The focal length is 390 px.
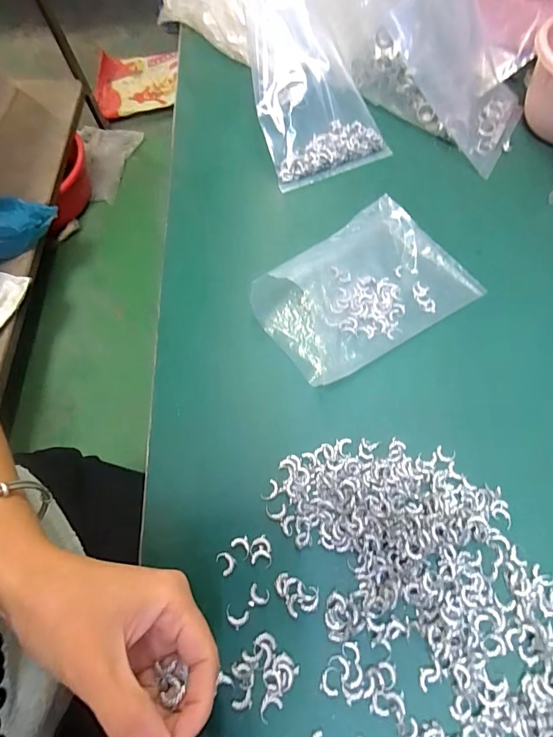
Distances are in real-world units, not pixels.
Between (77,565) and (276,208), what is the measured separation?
0.375 m

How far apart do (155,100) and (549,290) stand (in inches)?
67.66

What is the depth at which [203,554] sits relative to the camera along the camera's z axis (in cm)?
28.6

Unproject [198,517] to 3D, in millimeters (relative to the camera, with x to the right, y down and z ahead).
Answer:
(-57, 111, 297)

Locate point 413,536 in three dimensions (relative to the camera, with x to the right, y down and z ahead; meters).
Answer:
(0.098, 0.120, 0.278)

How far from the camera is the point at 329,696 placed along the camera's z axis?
0.251 m

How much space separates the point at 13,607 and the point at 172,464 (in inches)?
5.32

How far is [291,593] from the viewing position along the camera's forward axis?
10.79 inches

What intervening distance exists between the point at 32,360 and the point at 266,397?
109.4cm

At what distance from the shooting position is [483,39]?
0.467 metres

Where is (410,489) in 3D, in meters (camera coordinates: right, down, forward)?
(0.103, 0.092, 0.297)

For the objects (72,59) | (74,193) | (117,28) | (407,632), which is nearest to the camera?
(407,632)

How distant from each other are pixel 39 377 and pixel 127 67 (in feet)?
4.721

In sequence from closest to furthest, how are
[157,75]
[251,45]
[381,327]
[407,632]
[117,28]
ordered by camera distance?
[407,632], [381,327], [251,45], [157,75], [117,28]

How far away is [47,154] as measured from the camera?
123.6cm

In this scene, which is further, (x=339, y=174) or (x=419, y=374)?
(x=339, y=174)

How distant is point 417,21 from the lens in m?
0.451

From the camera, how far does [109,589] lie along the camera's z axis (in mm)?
205

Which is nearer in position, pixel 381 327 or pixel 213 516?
pixel 213 516

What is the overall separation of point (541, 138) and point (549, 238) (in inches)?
5.52

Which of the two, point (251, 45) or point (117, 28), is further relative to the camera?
point (117, 28)

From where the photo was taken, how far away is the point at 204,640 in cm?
20.7

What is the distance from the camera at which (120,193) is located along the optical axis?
142.8 centimetres
